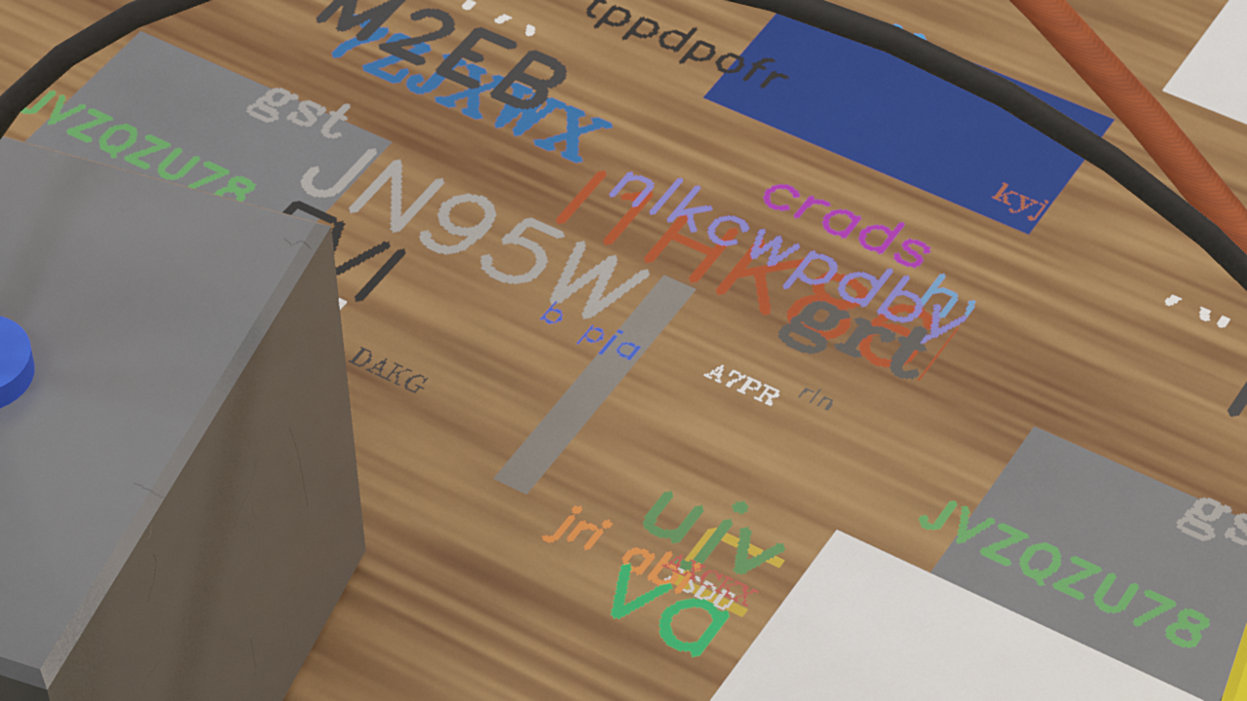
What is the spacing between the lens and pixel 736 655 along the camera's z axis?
65.7cm

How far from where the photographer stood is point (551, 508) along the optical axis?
0.682 metres

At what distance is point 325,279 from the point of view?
60.8 cm

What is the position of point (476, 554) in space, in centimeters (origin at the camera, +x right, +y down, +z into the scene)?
(-2.9, 4.1, 67.4)

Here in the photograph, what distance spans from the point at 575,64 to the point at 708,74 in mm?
31

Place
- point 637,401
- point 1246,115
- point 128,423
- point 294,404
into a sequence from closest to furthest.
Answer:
point 128,423, point 294,404, point 637,401, point 1246,115

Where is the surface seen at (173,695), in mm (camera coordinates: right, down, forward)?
(-79, 61, 591)

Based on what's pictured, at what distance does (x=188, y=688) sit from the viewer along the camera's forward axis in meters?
0.597

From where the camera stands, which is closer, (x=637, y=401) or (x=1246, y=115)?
(x=637, y=401)

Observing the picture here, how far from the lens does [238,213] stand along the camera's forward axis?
603 mm

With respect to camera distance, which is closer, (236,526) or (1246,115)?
(236,526)

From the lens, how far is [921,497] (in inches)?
26.89

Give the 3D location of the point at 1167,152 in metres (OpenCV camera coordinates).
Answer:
(0.084, -0.031, 0.520)

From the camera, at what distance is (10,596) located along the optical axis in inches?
21.48

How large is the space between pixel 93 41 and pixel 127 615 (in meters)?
0.160

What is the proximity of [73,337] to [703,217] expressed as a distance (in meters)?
0.192

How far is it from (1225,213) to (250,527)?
0.189 m

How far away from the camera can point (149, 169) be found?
0.748 m

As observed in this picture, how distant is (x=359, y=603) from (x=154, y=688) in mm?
91

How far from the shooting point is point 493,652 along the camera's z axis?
65.8 centimetres

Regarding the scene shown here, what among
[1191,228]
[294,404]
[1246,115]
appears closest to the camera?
[1191,228]

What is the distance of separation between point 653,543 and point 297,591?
7.7cm

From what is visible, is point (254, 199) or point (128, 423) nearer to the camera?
point (128, 423)
